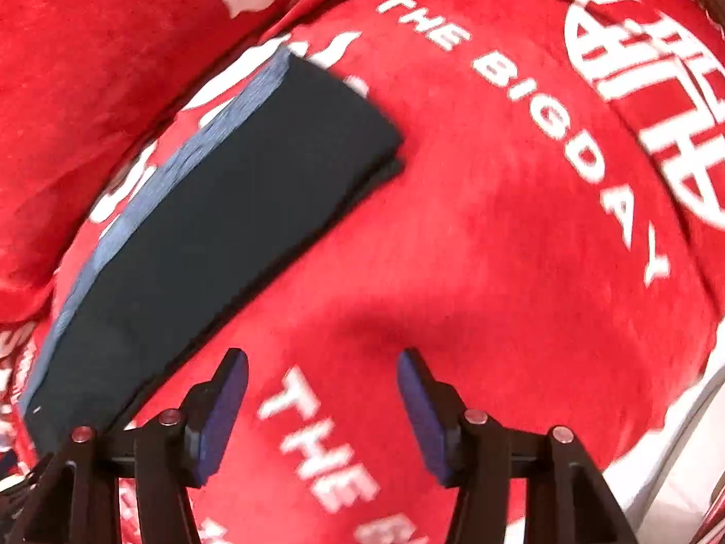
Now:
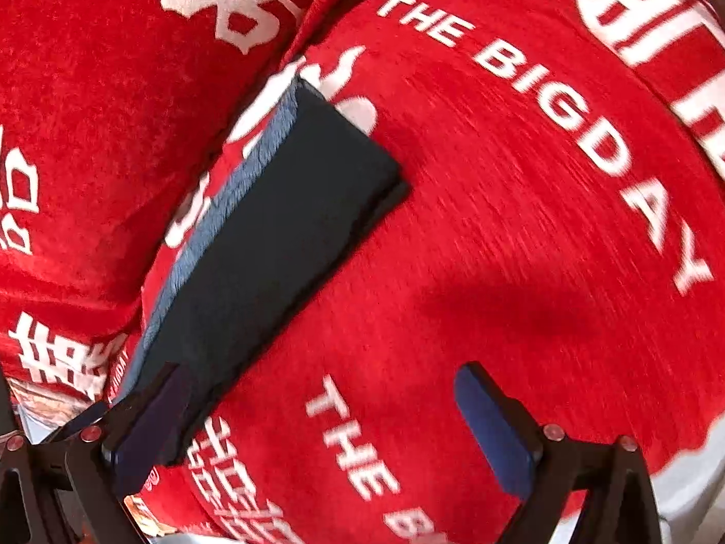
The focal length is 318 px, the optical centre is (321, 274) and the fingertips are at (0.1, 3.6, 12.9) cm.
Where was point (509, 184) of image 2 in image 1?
[503, 174]
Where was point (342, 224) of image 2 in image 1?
[327, 194]
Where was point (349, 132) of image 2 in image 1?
[347, 96]
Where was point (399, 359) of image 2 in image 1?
[383, 348]
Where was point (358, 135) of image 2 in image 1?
[357, 100]
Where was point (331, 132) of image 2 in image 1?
[327, 98]
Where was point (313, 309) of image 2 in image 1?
[275, 294]
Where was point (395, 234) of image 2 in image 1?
[381, 214]
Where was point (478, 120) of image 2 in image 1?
[474, 115]
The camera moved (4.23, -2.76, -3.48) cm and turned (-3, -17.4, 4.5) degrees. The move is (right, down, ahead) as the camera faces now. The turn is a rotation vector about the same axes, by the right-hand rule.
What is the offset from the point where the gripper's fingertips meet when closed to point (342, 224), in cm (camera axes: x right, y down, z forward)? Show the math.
Match in image 1: (327, 194)
Lens distortion: small
Without the rotation = (327, 194) rotated by (3, 17.4, -4.5) degrees = (420, 167)
Shift in x = 420 − 342 = 78 px
Pixels from centre = 420 − 321 = 99 px
Depth = (focal length × move right − pixels from centre × move ahead) / shift = (318 × 4.23 − 99 × (-3.48)) / 78 = (1345.14 − (-344.52)) / 78 = 1689.66 / 78 = 21.7 cm
Right of the camera = (x − centre x) × depth / focal length = (342 − 321) × 21.7 / 318 = 1.4 cm
Down from the camera = (y − centre y) × depth / focal length = (224 − 274) × 21.7 / 318 = -3.4 cm
Offset = (right, down, depth) − fingertips = (1.4, -3.4, 21.7) − (0.1, 3.6, 12.9) = (1.3, -7.0, 8.8) cm
Between the fingers? no
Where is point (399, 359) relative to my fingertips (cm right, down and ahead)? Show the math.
Match in image 1: (383, 348)
Lens distortion: small
Without the rotation = (383, 348) rotated by (3, 17.4, -4.5) degrees = (498, 329)
Shift in x = 498 − 399 = 99 px
Pixels from centre = 498 − 321 = 177 px
Depth = (focal length × move right − pixels from centre × move ahead) / shift = (318 × 4.23 − 177 × (-3.48)) / 99 = (1345.14 − (-615.96)) / 99 = 1961.1 / 99 = 19.8 cm
Right of the camera ≈ 5.1 cm
Down from the camera ≈ 5.6 cm
Offset = (right, down, depth) − fingertips = (5.1, 5.6, 19.8) − (0.1, 3.6, 12.9) = (5.0, 2.0, 6.9) cm
Between the fingers? no
